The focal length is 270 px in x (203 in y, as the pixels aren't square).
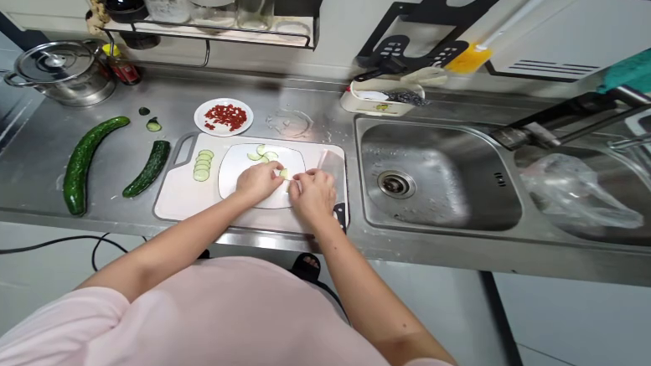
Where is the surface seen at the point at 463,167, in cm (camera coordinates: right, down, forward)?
(39.4, -7.6, 95.6)

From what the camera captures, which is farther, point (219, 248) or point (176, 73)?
point (219, 248)

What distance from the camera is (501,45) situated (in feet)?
1.866

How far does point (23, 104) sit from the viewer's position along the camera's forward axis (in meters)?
0.461

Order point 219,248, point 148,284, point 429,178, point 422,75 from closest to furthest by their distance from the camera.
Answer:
point 148,284
point 422,75
point 429,178
point 219,248

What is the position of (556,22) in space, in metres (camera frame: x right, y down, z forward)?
(0.397, -0.377, 0.526)

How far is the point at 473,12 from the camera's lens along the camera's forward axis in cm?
48.3

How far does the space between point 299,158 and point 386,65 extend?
1.028ft

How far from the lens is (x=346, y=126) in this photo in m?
0.715

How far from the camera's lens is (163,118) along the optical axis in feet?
1.836

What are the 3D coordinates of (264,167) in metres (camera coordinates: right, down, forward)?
(-0.113, -0.036, 0.506)

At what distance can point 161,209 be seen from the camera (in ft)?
1.641

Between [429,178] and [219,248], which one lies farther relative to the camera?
[219,248]

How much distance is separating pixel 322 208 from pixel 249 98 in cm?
42.5

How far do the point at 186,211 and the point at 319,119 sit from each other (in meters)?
0.433

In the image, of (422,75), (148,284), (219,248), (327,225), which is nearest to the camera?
(148,284)

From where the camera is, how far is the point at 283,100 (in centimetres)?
68.0

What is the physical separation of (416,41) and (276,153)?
1.436ft

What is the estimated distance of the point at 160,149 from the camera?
0.508 metres

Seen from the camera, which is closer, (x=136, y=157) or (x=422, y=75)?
(x=136, y=157)

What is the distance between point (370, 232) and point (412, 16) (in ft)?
1.781

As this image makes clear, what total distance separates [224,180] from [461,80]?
0.651 m

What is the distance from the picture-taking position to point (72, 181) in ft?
1.446
